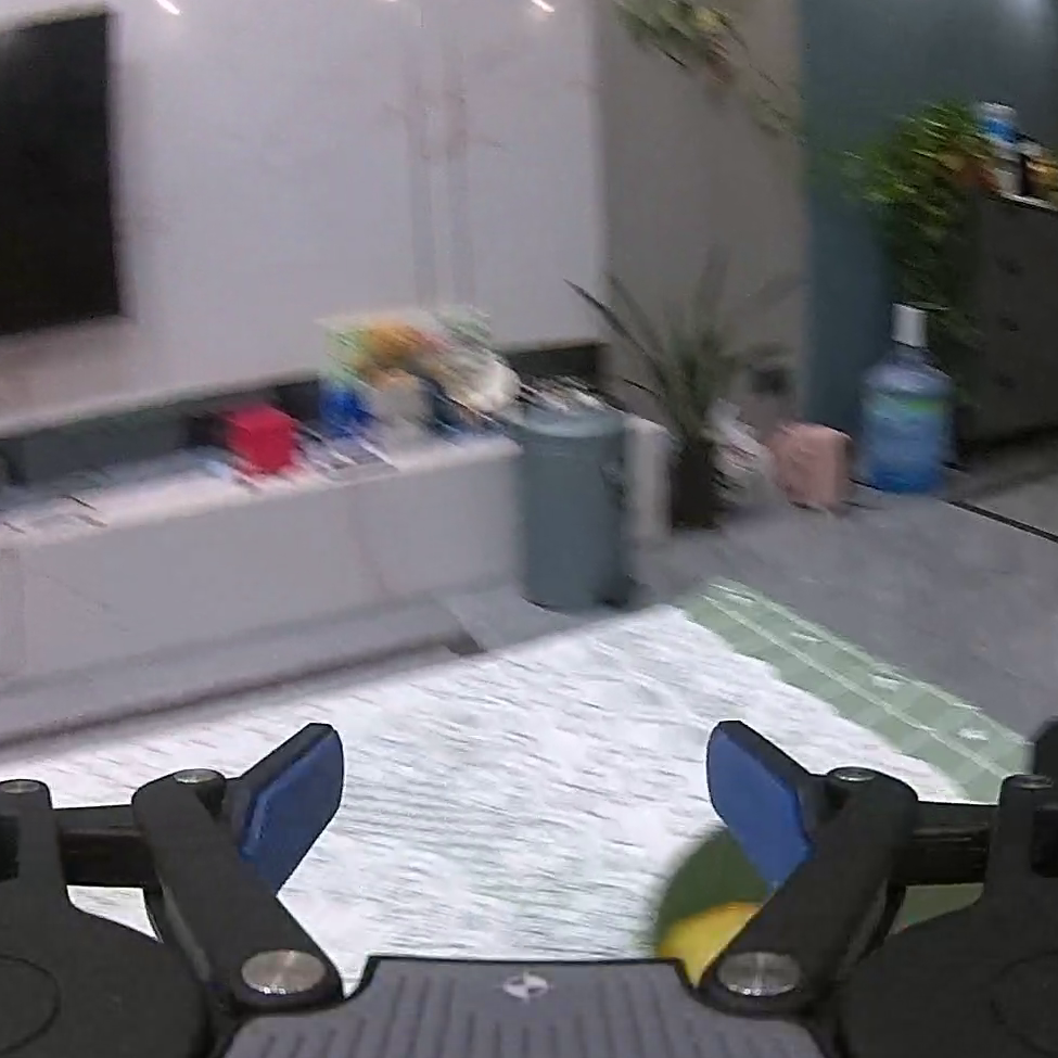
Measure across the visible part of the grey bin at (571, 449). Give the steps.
Actual span ~ 21.7 cm
Edges: (521, 508), (625, 506)
Apparent span = sqrt((625 - 521)**2 + (508 - 506)**2) = 104 px
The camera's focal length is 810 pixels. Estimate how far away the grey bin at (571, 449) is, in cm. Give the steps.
Depth = focal length * actual span / apparent span = 810 * 21.7 / 104 = 169.0 cm
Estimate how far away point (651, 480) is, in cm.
198.4
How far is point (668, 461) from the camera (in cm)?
209.1
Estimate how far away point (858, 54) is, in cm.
219.2
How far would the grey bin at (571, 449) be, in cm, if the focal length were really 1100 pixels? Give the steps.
Depth = focal length * actual span / apparent span = 1100 * 21.7 / 104 = 229.5 cm
